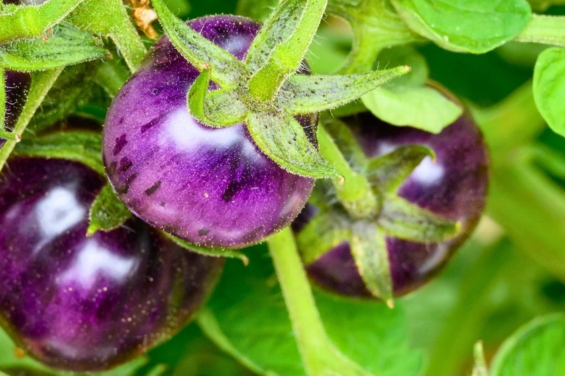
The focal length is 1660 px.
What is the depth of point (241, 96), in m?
0.196
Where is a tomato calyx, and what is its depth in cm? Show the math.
Location: (259, 108)
Edges: (151, 3), (339, 174)
Size in the image = sqrt((339 - 151)^2 + (174 - 3)^2) = 254 px
Real size ≈ 3.0 cm
Distance from the camera = focal length * real size / size in the image = 1660 * 3.0 / 254 = 19.6 cm
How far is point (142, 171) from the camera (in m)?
0.198
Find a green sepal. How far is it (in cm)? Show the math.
Location: (333, 88)
Edges: (284, 99), (409, 71)
Size in the image = sqrt((409 - 284)^2 + (99 - 71)^2) = 128 px
Real size ≈ 1.5 cm
Distance from the camera = focal length * real size / size in the image = 1660 * 1.5 / 128 = 19.5 cm
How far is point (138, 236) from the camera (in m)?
0.232
